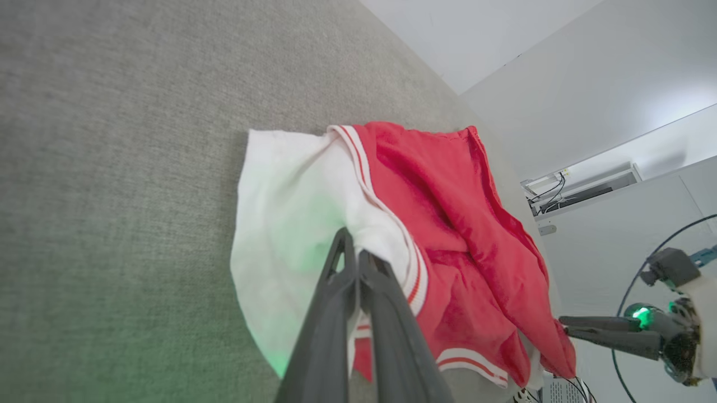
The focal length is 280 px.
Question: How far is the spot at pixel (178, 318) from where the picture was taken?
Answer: 105 millimetres.

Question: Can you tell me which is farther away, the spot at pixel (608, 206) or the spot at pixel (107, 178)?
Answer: The spot at pixel (608, 206).

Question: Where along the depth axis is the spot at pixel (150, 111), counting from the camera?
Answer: 117 millimetres.

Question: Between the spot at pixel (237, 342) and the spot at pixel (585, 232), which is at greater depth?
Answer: The spot at pixel (585, 232).

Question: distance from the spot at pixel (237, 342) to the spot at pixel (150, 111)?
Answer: 107 millimetres.

